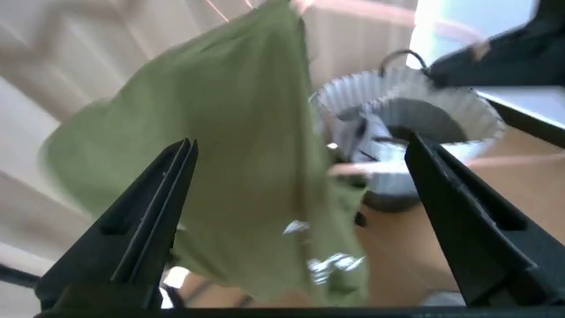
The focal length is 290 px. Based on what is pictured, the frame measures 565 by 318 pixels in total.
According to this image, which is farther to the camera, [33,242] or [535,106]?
[535,106]

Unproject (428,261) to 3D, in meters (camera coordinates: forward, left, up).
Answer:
(1.027, -0.540, -0.373)

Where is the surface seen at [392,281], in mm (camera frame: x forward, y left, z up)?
(1012, -404, -440)

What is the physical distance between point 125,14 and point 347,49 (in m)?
0.75

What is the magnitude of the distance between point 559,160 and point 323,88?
1007mm

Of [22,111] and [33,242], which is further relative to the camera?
[33,242]

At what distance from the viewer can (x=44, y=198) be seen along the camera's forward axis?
0.68m

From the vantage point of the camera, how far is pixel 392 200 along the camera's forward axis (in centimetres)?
105.2

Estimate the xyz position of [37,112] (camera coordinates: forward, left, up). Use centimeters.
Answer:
(48.7, 40.7, 7.5)

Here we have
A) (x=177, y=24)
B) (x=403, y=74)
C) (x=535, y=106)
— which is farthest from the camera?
(x=535, y=106)

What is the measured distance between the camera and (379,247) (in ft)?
3.57

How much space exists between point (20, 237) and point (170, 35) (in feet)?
1.81

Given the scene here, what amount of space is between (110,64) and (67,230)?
46.2cm

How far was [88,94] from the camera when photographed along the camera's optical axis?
60.1cm

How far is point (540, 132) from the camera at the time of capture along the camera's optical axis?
4.031 feet

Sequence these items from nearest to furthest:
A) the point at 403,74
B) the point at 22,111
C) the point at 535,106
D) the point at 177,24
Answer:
the point at 22,111 → the point at 177,24 → the point at 403,74 → the point at 535,106

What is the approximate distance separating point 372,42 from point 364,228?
73.8cm

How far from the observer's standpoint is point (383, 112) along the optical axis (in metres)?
1.12

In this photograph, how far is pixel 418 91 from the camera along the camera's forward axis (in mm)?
1013

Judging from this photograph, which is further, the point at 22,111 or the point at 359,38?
the point at 359,38

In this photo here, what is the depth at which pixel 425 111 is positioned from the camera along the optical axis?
3.478 feet

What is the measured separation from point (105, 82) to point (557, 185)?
153.0 centimetres

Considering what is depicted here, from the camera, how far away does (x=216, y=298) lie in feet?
3.65
